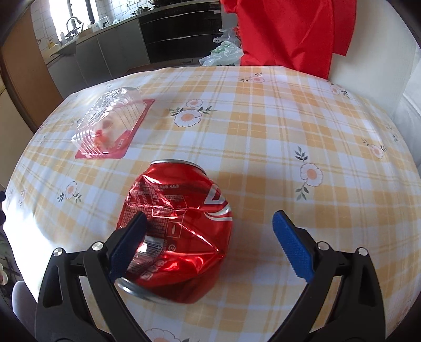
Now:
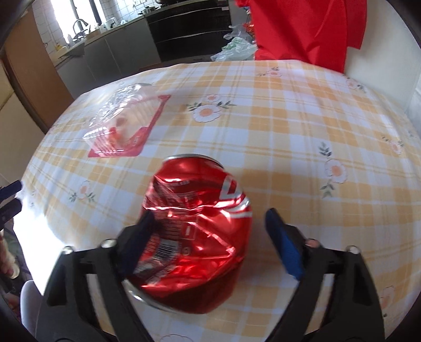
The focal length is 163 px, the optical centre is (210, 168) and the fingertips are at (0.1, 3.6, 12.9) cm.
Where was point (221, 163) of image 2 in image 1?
[203, 168]
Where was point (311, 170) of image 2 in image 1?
[286, 174]
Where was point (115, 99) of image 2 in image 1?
[102, 102]
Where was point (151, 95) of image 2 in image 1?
[136, 98]
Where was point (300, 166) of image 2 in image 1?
[275, 170]
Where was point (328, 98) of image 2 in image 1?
[309, 103]
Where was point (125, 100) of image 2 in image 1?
[111, 103]
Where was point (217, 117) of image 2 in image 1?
[198, 122]
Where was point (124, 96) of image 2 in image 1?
[110, 100]
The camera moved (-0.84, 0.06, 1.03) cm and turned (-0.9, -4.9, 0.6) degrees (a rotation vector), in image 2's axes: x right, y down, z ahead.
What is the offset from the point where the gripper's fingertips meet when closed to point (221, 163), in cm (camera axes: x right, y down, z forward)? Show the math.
Same point in image 1: (203, 168)
Lens distortion: small
Corrected for the turn = (203, 168) rotated by (0.9, 4.9, -0.6) degrees = (217, 165)
Disparity in x = 217 - 221 = -4 px, too small to triangulate
Estimated depth: about 16.3 cm
Right of the camera = (x - centre x) * depth / focal length = (221 - 210) * 16.3 / 163 = 1.1 cm
Down from the camera = (y - centre y) * depth / focal length = (163 - 168) * 16.3 / 163 = -0.5 cm
Offset = (right, down, depth) - fingertips = (1.1, -0.5, 16.3) - (0.1, 3.6, 12.9) = (1.0, -4.1, 3.4) cm
Would the fingertips close on that exact spot? no
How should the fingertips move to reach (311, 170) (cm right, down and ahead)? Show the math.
Same point in image 1: (286, 174)
Lens distortion: too large to triangulate
Estimated depth: about 14.1 cm
Right of the camera: about 10.1 cm
Down from the camera: about 0.2 cm
Offset = (right, down, depth) - fingertips = (10.1, 0.2, 14.1) - (0.1, 3.6, 12.9) = (10.0, -3.4, 1.2) cm
Would the fingertips close on that exact spot? no
